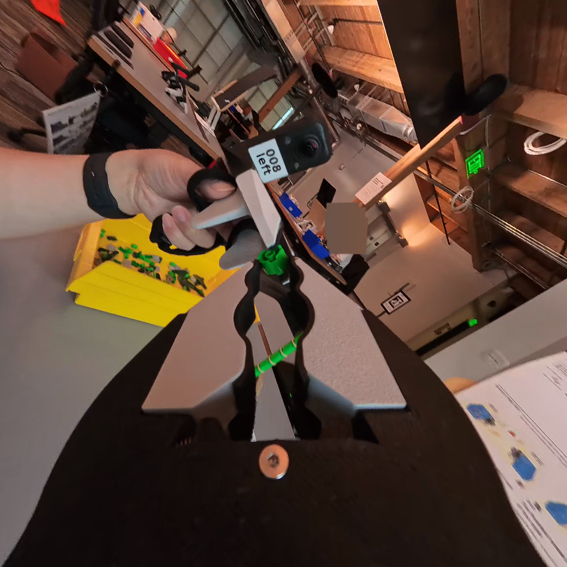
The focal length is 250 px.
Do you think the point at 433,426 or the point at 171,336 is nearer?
the point at 433,426

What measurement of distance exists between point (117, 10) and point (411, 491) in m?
4.01

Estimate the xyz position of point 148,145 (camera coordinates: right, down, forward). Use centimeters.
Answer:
(-75.9, -76.8, 140.5)

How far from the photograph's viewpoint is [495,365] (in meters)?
3.64

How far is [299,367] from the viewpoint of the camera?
75 millimetres

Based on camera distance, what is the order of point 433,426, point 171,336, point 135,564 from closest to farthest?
point 135,564 < point 433,426 < point 171,336

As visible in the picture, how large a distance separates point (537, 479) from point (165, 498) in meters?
0.55

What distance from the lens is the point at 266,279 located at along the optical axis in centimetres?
308.1

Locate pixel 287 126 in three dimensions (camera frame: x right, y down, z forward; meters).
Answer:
(0.003, -0.149, 0.243)

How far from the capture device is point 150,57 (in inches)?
76.85

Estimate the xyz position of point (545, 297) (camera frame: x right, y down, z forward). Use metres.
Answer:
(3.604, 0.194, 3.611)

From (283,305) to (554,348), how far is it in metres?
3.61

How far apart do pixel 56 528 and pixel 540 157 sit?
5.03 metres

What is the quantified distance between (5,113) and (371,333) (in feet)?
8.06

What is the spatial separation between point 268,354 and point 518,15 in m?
3.95

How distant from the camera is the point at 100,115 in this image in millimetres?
1401

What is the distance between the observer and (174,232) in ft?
0.75

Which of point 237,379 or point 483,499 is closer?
point 483,499

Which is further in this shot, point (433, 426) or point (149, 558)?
point (433, 426)

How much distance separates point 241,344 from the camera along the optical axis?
0.08 m

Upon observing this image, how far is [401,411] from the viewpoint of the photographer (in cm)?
6.4

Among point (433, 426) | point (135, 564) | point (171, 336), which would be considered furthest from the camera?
point (171, 336)

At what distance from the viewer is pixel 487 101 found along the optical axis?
9.064ft
